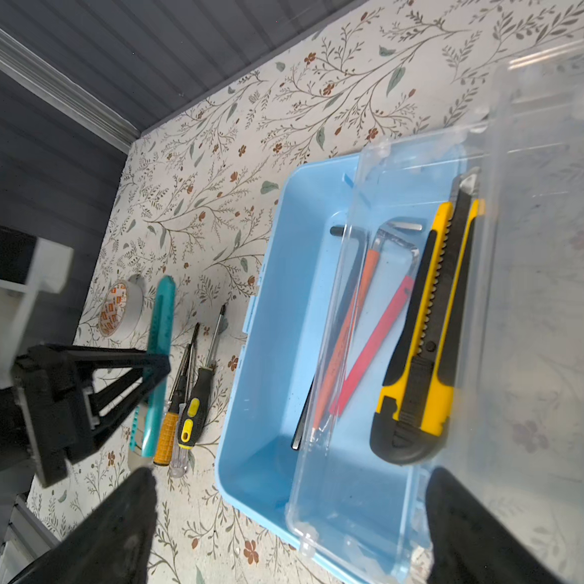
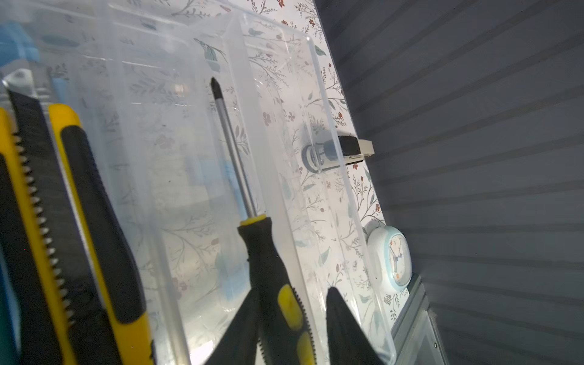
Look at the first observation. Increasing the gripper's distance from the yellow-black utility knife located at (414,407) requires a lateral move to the left.
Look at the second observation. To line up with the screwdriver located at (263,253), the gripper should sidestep left.
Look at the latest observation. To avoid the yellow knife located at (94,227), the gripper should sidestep right.
